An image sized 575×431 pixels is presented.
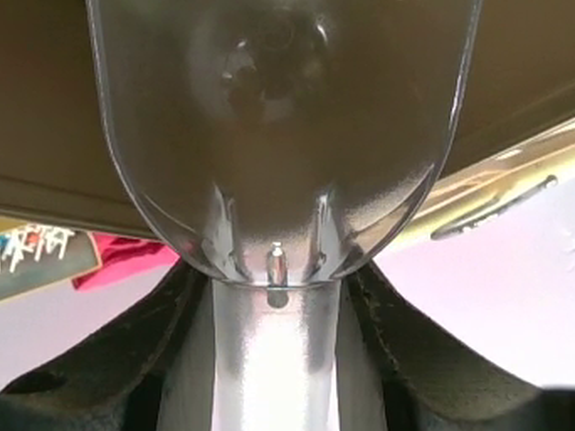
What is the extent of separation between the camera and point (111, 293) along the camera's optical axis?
2.407ft

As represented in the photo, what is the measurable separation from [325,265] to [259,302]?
14 millimetres

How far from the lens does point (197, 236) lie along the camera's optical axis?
0.12 meters

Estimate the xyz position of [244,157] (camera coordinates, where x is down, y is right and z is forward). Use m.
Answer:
(-0.011, -0.008, 0.118)

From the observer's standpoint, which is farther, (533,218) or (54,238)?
(533,218)

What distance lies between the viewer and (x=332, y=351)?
127mm

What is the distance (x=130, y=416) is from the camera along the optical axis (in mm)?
63

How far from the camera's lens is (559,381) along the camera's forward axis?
52.9 cm

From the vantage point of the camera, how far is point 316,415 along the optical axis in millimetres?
127

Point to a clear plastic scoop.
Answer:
(288, 7)

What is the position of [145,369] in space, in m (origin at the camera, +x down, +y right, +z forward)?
(0.018, -0.017, 0.081)

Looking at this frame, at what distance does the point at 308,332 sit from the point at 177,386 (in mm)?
41

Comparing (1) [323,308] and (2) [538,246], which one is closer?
(1) [323,308]

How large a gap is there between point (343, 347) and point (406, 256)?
0.53 metres

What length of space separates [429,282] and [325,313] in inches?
20.22

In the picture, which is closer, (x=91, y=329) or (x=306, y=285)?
(x=306, y=285)

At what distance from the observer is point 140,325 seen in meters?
0.10

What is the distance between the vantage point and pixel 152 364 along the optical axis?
0.08 meters
